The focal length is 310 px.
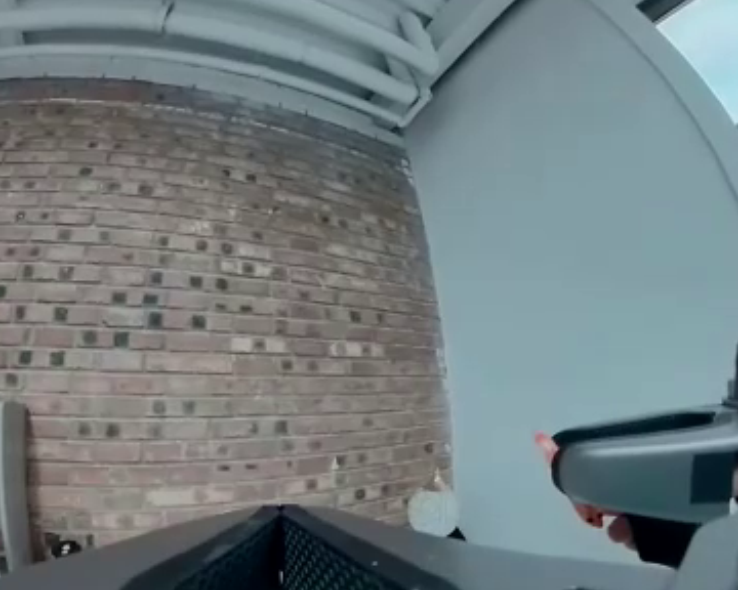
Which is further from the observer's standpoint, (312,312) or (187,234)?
(312,312)

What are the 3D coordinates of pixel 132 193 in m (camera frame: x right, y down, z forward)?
(-0.661, -0.335, 0.737)

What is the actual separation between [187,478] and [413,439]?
0.76 m

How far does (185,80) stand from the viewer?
98.8cm

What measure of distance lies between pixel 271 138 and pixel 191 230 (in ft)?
1.77

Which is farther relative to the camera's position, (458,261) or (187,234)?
(458,261)

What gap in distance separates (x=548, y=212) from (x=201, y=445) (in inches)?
50.19

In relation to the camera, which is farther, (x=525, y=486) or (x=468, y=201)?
(x=468, y=201)

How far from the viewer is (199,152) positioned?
919mm

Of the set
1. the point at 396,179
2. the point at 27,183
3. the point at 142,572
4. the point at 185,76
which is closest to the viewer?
the point at 142,572

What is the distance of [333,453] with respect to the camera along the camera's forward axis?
2.736 feet

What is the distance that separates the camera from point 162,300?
69.3 cm

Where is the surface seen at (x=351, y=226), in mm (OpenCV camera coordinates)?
(-60, -257, 1185)

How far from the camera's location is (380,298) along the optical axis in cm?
114.5

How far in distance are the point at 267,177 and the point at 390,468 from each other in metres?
1.08

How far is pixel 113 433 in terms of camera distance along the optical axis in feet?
1.66

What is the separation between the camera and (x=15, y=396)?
0.39 m

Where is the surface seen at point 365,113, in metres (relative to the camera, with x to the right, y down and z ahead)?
(0.021, -0.899, 1.512)

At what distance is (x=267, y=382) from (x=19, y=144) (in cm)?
111.2

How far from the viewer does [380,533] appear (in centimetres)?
7.0

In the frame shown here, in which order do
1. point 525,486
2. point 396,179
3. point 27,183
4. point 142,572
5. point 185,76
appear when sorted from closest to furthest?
1. point 142,572
2. point 27,183
3. point 525,486
4. point 185,76
5. point 396,179

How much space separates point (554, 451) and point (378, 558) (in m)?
0.12

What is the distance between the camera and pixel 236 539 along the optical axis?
0.06 metres
